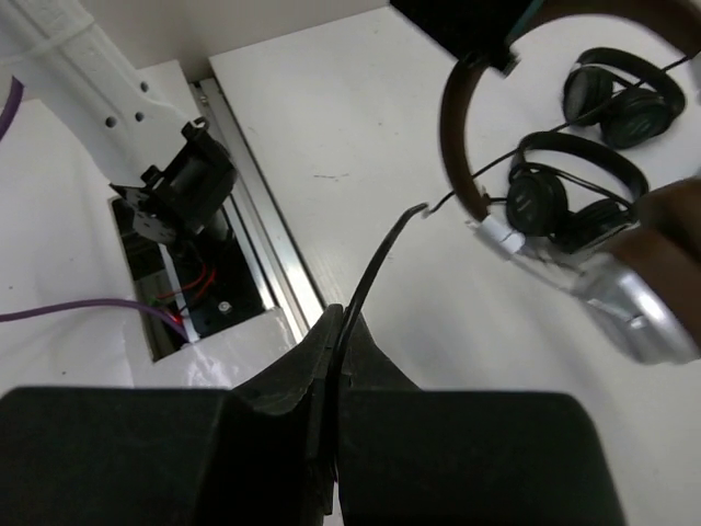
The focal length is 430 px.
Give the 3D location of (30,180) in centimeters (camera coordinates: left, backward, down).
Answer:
(38.0, -48.9, -9.2)

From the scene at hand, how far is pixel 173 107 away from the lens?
312 millimetres

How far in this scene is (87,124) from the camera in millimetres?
278

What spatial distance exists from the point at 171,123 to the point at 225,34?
1.101 feet

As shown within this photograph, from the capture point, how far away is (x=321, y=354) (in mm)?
97

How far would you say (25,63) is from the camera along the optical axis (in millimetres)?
247

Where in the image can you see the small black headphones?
(535, 201)

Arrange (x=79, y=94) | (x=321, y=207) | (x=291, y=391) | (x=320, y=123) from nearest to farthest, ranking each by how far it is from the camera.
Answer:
(x=291, y=391) < (x=79, y=94) < (x=321, y=207) < (x=320, y=123)

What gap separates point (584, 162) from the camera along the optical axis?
0.523 meters

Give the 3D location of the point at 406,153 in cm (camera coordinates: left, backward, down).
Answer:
(-5.7, -52.2, -12.8)

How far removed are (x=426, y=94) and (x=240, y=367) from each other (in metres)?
0.413

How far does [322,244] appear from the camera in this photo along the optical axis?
0.463 metres

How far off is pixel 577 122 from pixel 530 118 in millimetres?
56

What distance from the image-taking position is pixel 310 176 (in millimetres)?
503

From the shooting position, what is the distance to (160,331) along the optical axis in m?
0.414

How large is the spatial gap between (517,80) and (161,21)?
0.467m

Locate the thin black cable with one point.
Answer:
[378, 258]

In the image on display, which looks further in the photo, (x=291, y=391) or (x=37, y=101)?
(x=37, y=101)

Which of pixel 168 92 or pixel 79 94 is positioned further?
pixel 168 92

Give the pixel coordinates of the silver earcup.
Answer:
(630,312)
